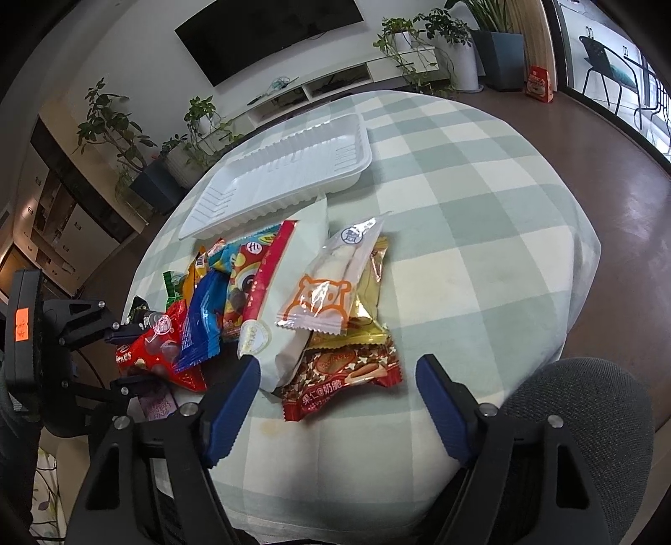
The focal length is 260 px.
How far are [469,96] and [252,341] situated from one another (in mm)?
2123

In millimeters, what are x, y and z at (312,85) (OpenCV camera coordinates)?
(-190, -1619, 1535)

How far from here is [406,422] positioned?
0.405 feet

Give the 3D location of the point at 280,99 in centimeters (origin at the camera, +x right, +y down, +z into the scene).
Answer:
(-46.9, -160.1, 167.7)

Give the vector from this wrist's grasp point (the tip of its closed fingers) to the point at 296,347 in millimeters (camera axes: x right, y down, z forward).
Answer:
(-25, -3, 20)

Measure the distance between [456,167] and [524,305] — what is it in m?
0.161

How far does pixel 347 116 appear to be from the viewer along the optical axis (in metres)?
0.327

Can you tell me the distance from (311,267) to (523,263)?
148mm

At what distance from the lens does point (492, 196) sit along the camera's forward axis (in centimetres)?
18.3

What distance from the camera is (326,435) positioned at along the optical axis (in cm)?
13.4

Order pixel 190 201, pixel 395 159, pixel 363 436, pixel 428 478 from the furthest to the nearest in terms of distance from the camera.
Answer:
1. pixel 190 201
2. pixel 395 159
3. pixel 363 436
4. pixel 428 478

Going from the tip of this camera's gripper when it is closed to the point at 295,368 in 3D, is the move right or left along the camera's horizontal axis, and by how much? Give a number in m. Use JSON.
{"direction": "left", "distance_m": 0.026}

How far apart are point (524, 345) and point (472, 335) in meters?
0.034

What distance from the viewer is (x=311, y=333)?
6.34 inches

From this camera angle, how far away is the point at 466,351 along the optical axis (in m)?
0.132

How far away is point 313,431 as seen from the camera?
0.139m

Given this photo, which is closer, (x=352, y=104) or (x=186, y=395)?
(x=186, y=395)

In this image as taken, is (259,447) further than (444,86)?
No

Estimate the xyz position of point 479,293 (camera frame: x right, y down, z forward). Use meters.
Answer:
(0.092, 0.001, 0.147)

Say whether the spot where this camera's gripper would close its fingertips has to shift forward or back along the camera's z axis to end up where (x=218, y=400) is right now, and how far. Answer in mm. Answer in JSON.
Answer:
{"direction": "back", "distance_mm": 54}

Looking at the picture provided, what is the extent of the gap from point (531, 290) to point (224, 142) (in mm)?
2259

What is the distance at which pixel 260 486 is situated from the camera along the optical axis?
126mm

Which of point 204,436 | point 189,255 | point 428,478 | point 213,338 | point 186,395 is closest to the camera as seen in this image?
point 204,436

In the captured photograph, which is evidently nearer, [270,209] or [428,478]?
[428,478]

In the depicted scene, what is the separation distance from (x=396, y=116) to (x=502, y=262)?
12.43 inches

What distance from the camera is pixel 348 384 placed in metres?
0.126

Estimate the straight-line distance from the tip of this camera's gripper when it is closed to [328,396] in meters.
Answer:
0.021
